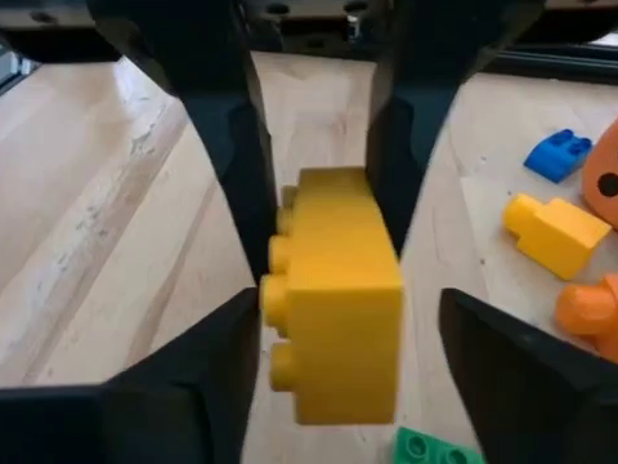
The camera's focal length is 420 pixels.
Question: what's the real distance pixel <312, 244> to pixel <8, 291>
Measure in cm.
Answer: around 23.0cm

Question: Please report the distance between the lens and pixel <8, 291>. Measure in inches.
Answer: around 9.2in

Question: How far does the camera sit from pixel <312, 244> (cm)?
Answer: around 8.0cm

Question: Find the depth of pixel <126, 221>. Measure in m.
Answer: around 0.277m

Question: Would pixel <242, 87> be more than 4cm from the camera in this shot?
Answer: yes

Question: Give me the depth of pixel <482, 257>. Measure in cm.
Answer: around 26.8cm

